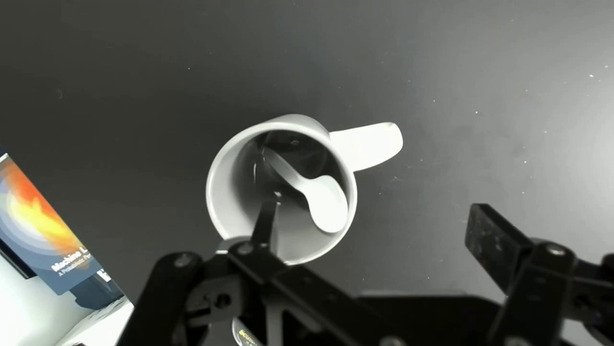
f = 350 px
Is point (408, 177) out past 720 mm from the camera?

no

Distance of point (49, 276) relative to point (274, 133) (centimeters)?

58.0

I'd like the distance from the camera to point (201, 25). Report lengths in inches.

11.5

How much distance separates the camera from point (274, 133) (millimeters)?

314

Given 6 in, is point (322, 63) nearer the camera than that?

no

